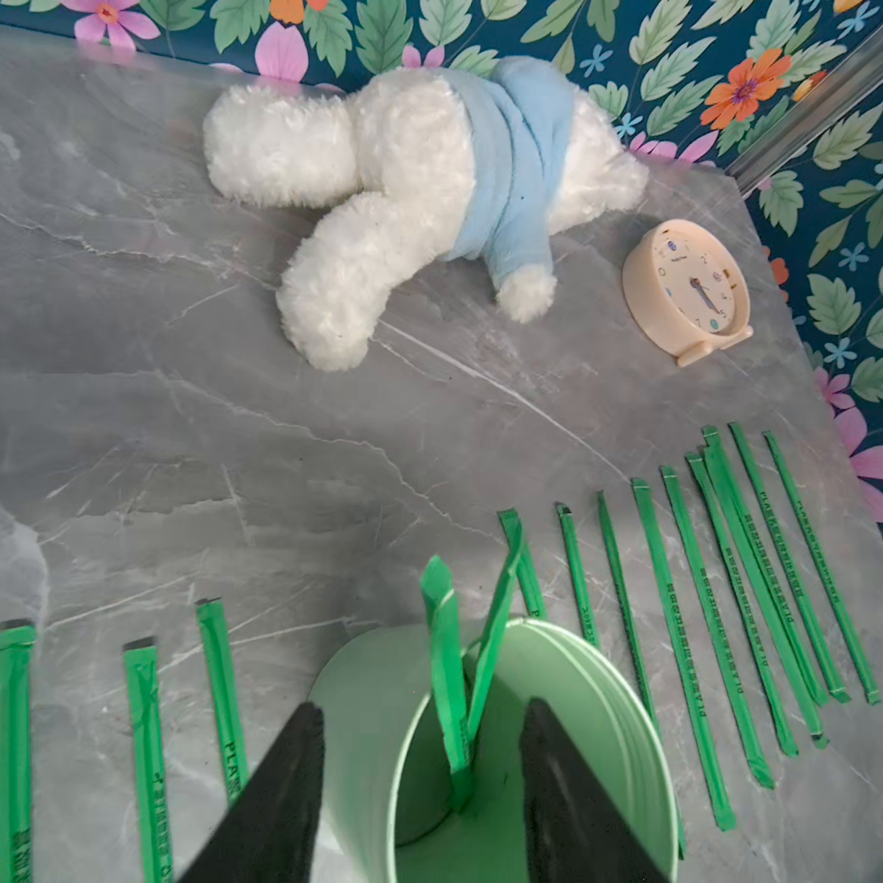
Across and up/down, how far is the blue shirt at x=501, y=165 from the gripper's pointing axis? It's 4.6 centimeters right and 9.4 centimeters up in the gripper's frame.
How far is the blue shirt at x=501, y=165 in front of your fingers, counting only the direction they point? The blue shirt at x=501, y=165: 29.7 centimeters.
